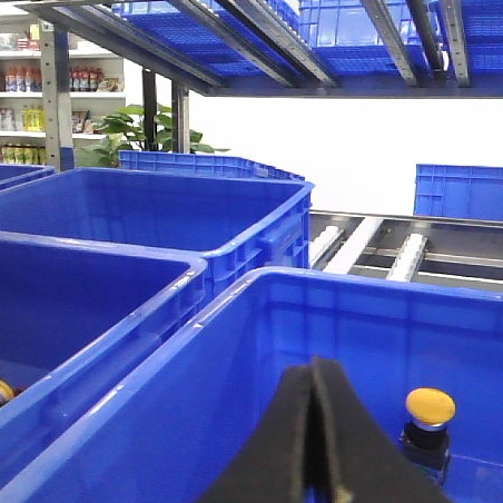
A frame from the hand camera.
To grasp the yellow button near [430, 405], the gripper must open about 4 centimeters.
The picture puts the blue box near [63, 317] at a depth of 59 centimeters.
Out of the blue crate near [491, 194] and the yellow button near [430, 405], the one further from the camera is the blue crate.
